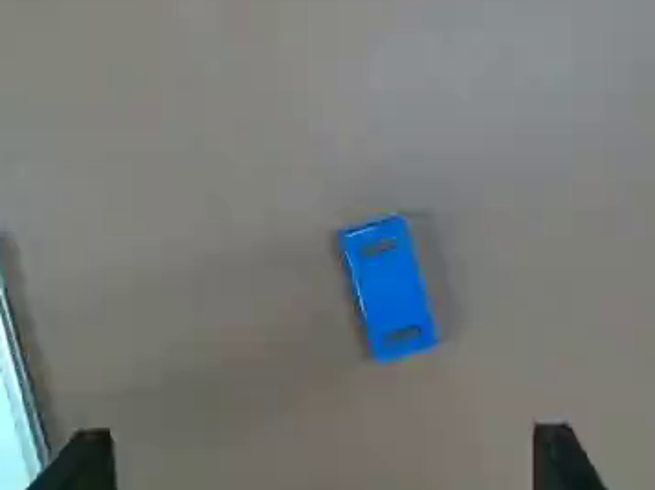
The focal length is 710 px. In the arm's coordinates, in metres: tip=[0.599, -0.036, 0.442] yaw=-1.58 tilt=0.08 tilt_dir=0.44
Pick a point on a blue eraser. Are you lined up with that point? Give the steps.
Blue eraser: at (377, 250)
Where the gripper would land: (379, 229)
Gap right in the image ≈ -0.002 m
Gap up in the image ≈ -0.016 m
Image right, in the arm's axes = (cos(yaw), sin(yaw)) = (cos(-1.58), sin(-1.58)) = (-0.009, -1.000)
Image up, in the arm's axes = (-sin(yaw), cos(yaw)) = (1.000, -0.009)
Move = gap right × image right + gap up × image up = -0.002 × (-0.009, -1.000) + (-0.016) × (1.000, -0.009) = (-0.016, 0.002) m
New position = tip + move = (0.599, -0.036) + (-0.016, 0.002) = (0.583, -0.034) m
Length of the move = √((-0.016)² + 0.002²) = 0.016 m
Lined up (within 0.02 m)? 0.016 < 0.02, so yes
